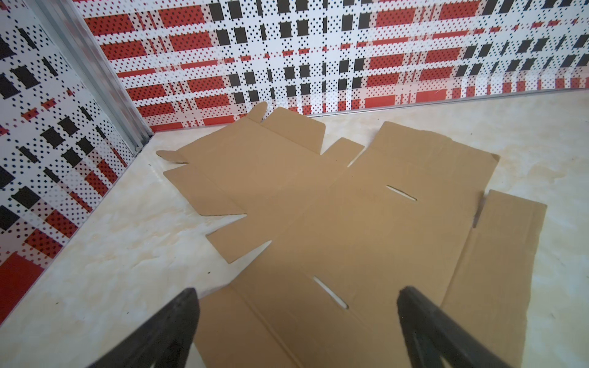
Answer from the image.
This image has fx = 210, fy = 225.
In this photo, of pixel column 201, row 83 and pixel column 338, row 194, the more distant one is pixel column 201, row 83.
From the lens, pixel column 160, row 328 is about 7.0 centimetres away.
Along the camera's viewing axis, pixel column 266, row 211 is 25.7 centimetres out.
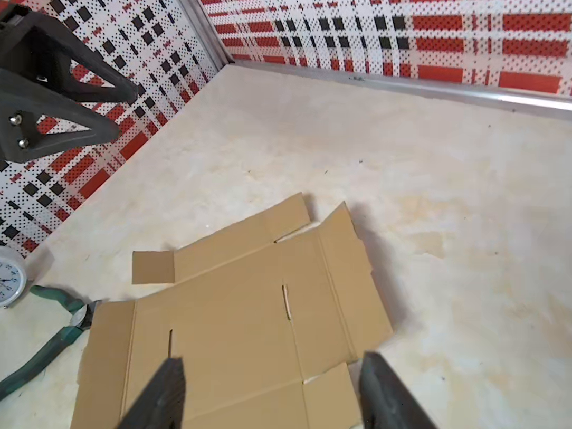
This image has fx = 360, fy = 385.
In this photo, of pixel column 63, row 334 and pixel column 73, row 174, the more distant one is pixel column 73, row 174.
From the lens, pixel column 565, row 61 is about 42.2 centimetres away.
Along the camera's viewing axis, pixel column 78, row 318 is 48.8 centimetres out.
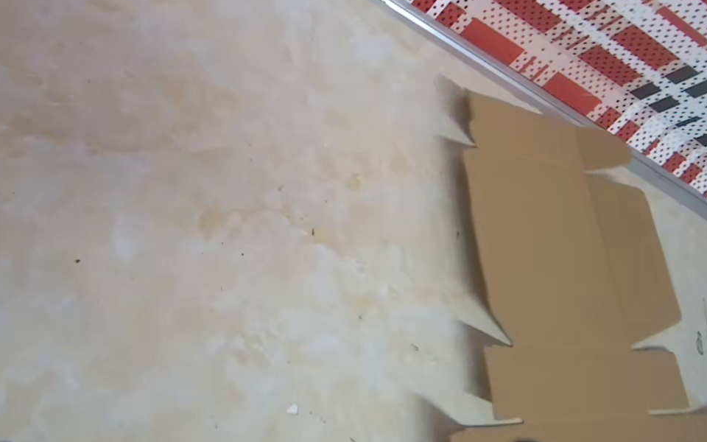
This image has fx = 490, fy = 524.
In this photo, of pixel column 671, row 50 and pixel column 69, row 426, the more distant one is pixel column 671, row 50.
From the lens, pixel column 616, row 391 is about 45.9 centimetres away.
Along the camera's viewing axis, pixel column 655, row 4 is 49.1 centimetres out.
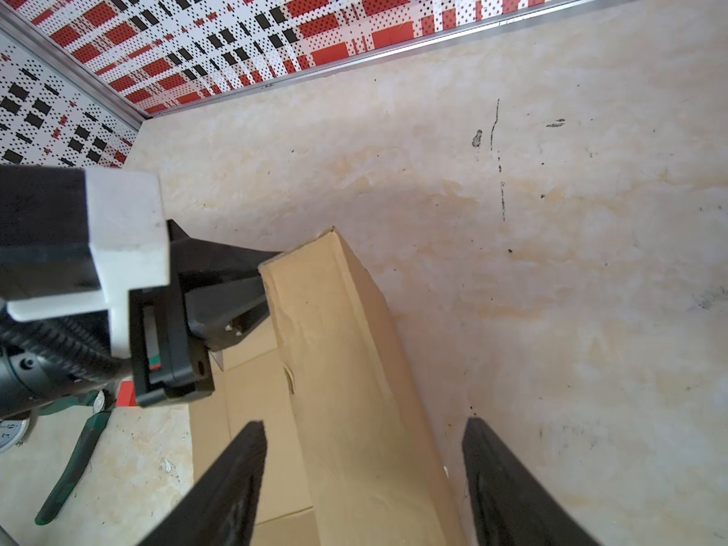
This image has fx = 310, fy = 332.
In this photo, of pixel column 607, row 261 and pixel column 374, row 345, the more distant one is pixel column 607, row 261.
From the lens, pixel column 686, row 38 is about 29.0 centimetres away.
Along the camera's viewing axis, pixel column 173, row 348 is 14.9 centimetres out.
